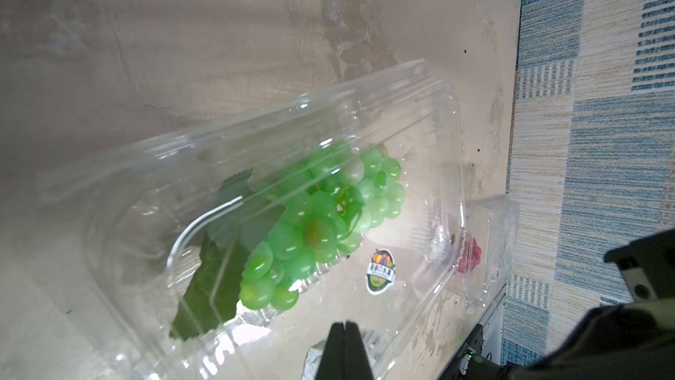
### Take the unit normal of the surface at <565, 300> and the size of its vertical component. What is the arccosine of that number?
88°

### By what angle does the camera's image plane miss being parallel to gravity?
47°

